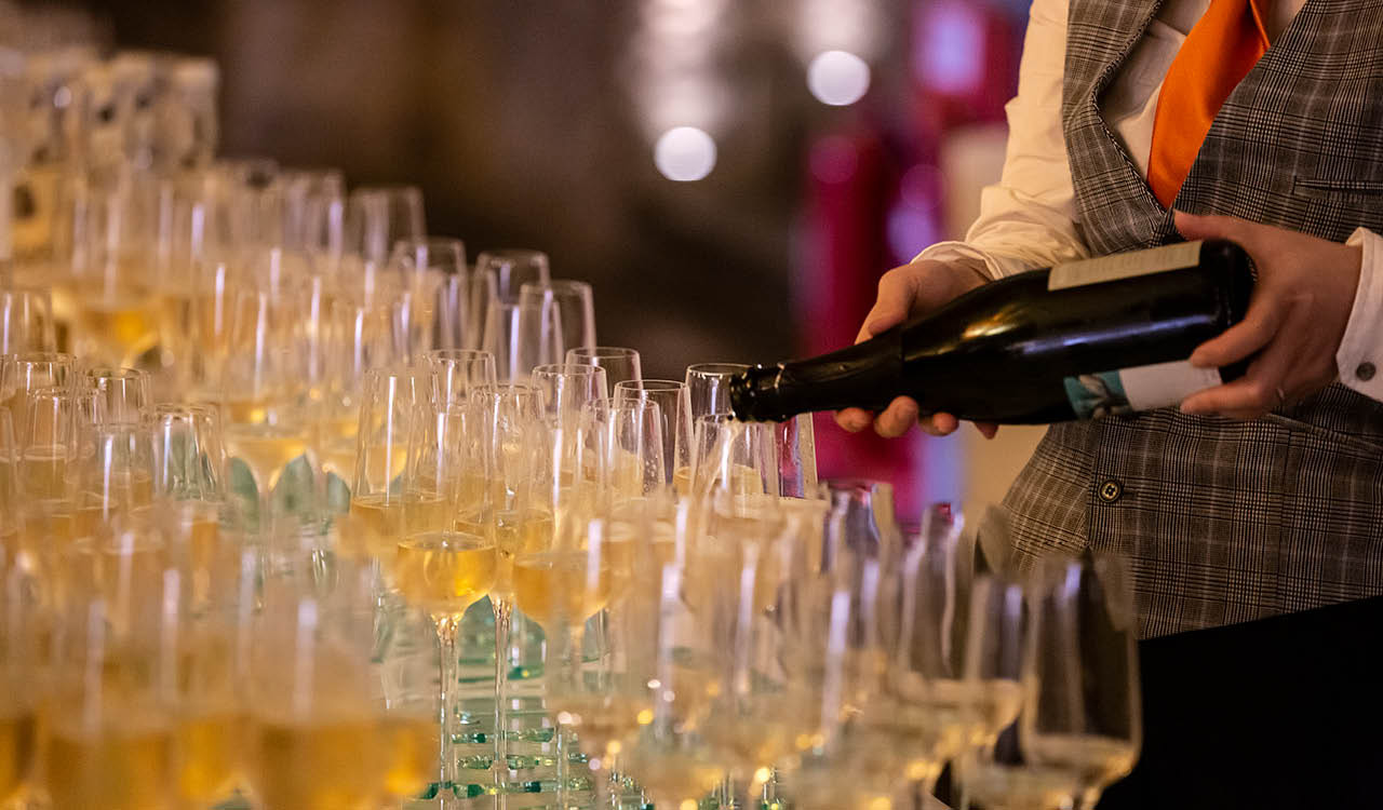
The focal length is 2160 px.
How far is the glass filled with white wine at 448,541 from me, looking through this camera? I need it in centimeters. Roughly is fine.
118 centimeters
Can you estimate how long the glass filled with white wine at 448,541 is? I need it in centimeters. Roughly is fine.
21 centimeters
